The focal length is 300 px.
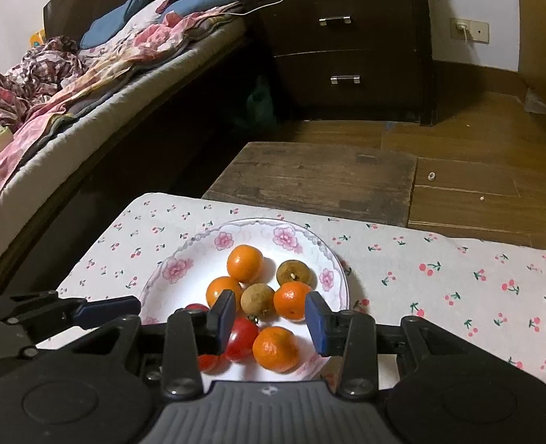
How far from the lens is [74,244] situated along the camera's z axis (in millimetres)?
400

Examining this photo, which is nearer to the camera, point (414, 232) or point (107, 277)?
point (414, 232)

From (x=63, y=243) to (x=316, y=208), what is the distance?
379 millimetres

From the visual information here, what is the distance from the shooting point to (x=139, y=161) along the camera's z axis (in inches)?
20.59

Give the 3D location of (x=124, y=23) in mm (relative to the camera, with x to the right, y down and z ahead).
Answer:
(-611, -827, 924)

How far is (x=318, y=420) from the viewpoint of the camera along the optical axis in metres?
0.046

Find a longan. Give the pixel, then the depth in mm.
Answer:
[258,302], 228 mm

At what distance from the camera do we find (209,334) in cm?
9.4

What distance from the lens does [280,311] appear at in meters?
0.225

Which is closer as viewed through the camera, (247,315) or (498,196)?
(247,315)

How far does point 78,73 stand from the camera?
88.4 cm

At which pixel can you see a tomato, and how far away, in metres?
(240, 337), 0.210 metres

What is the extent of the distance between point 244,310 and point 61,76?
118.2 cm

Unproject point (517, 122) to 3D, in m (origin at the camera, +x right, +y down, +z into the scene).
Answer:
(0.891, -0.367, 0.774)

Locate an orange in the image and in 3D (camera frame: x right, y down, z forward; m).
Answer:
(290, 299), at (0.013, 0.058, 0.219)

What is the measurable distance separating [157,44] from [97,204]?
1.327ft

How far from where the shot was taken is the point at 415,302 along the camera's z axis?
0.725ft

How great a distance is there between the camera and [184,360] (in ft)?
0.216

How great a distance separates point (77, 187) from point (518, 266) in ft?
1.907
